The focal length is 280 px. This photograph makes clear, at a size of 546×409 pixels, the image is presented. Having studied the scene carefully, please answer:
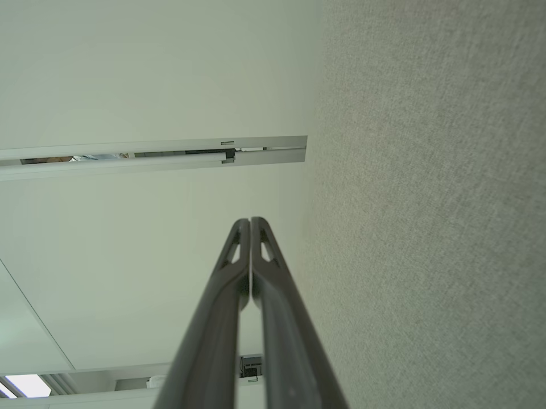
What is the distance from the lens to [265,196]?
2.796 ft

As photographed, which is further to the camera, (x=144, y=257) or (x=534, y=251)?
(x=144, y=257)

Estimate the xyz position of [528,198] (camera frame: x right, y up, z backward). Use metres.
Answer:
(0.109, 0.003, -0.130)

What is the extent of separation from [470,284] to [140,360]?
138.7 centimetres

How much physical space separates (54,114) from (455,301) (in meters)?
0.845

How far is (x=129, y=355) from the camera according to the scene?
1146 millimetres

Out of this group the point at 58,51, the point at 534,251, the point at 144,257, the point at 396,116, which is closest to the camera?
the point at 534,251

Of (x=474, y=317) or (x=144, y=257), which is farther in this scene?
(x=144, y=257)

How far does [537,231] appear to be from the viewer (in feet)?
0.420

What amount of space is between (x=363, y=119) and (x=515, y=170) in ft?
0.448

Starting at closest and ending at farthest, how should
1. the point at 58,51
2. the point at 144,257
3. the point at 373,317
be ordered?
the point at 373,317
the point at 58,51
the point at 144,257

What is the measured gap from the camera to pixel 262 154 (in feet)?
2.570

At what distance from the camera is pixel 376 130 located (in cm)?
23.4

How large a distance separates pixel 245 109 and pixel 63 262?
776mm

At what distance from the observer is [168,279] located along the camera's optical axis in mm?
965

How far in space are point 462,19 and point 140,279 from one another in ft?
3.408

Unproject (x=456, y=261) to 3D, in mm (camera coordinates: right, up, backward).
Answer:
(102, -32, -168)

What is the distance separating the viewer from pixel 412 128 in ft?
0.640

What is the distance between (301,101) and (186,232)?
0.516 metres

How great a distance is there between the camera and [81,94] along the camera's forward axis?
0.624 metres

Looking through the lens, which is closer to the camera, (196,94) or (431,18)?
(431,18)

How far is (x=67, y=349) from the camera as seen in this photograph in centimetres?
106.5

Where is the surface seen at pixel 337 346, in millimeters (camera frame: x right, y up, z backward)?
(73, -164, -333)
